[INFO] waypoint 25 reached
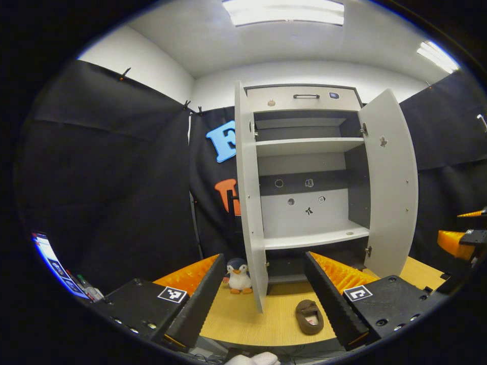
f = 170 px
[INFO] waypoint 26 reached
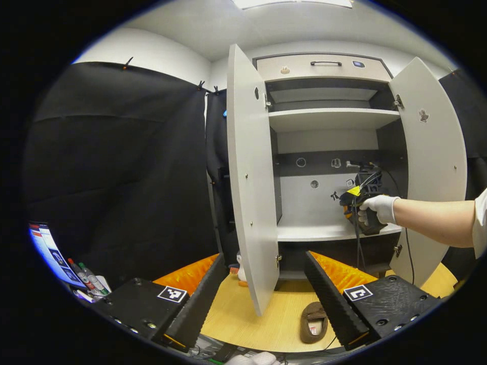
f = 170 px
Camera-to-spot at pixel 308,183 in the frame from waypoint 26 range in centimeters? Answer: 73.0 cm
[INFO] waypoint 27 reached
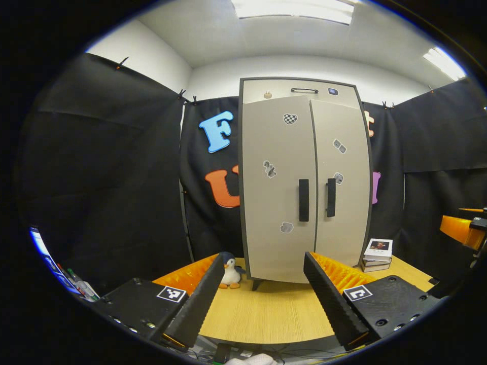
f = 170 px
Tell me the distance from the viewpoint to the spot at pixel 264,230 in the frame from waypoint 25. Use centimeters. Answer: 84.9 cm
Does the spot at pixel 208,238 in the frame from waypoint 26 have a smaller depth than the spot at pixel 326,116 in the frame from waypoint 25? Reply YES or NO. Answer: NO
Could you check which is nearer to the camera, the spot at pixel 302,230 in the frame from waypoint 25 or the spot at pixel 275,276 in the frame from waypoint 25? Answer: the spot at pixel 275,276 in the frame from waypoint 25
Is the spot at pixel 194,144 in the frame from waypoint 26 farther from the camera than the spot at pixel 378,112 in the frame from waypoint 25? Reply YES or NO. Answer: YES
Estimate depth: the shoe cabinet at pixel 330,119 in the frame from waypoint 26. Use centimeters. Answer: 49.9 cm
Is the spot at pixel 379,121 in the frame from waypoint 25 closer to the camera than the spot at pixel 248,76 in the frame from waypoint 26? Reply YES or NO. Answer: NO
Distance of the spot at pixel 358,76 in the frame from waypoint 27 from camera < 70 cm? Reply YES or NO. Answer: NO
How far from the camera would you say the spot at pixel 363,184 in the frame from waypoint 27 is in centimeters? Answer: 47.1 cm
